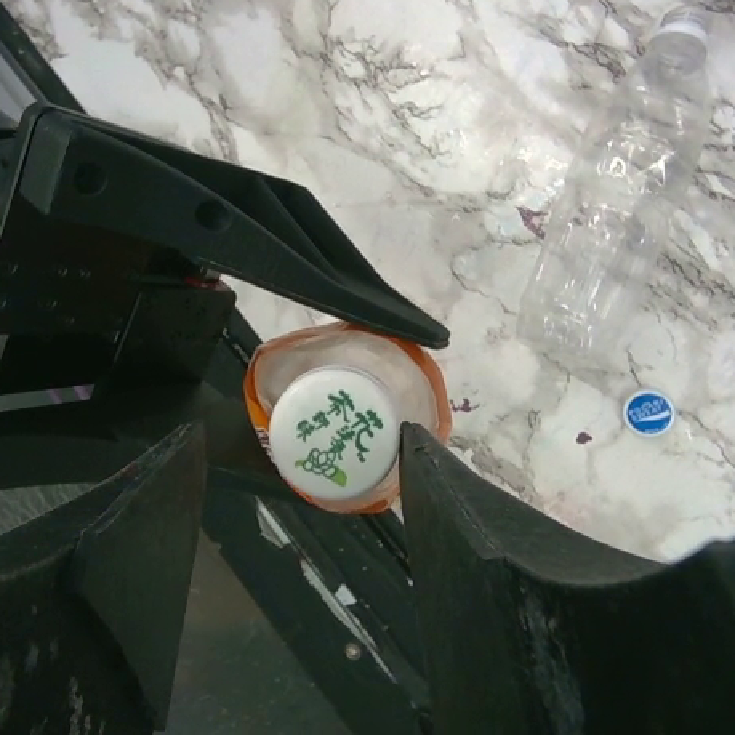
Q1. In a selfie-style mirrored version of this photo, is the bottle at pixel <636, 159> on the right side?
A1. No.

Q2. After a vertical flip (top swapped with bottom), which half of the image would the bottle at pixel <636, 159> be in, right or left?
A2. Right.

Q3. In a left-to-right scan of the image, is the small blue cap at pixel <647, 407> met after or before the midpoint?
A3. After.

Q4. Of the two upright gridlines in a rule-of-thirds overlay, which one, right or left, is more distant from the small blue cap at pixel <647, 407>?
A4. Left.

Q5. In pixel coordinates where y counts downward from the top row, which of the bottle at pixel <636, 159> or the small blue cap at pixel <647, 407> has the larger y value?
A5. The small blue cap.

